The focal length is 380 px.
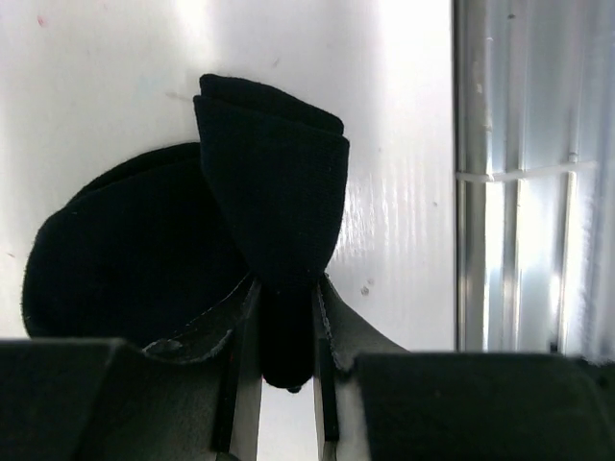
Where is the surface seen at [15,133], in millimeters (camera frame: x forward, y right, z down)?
(133, -104, -36)

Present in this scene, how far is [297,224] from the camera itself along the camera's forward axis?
0.127 m

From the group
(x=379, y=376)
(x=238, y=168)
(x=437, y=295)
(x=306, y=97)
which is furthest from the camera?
(x=437, y=295)

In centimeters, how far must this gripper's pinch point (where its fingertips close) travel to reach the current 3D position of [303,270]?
2.3

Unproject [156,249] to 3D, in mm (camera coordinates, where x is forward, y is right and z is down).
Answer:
(142, -57, 6)

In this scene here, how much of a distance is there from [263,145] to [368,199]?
0.192 feet

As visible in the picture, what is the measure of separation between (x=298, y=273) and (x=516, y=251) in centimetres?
12.1

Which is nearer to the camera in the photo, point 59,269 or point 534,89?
point 59,269

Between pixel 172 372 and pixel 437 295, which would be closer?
pixel 172 372

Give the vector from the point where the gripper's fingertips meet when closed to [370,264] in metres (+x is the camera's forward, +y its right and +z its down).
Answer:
(0.022, 0.035, -0.003)

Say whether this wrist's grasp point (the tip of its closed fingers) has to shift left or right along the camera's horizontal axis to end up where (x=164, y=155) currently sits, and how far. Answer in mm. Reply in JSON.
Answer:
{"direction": "left", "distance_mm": 47}

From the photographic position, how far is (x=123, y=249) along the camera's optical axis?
14.0 centimetres

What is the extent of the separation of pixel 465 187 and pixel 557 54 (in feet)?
0.236

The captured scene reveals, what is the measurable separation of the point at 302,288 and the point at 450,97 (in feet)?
0.360

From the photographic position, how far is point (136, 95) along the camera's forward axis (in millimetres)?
139

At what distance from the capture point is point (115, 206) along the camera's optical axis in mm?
137

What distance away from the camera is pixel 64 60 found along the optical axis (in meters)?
0.132

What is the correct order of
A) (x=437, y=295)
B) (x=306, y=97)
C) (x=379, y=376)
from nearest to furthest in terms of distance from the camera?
(x=379, y=376) < (x=306, y=97) < (x=437, y=295)

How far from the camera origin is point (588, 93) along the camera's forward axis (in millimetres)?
174

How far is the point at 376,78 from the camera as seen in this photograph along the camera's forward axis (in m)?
0.156

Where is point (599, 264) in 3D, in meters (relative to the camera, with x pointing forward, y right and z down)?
(0.193, 0.152, 0.016)

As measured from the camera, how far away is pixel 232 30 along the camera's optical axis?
141 mm

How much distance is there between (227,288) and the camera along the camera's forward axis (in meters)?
0.144

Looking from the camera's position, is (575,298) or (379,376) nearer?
(379,376)

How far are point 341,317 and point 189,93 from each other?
10.3 centimetres

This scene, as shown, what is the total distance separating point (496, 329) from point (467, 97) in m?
0.116

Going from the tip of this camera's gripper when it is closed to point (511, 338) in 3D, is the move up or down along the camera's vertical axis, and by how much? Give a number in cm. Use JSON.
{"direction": "down", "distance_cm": 3.7}
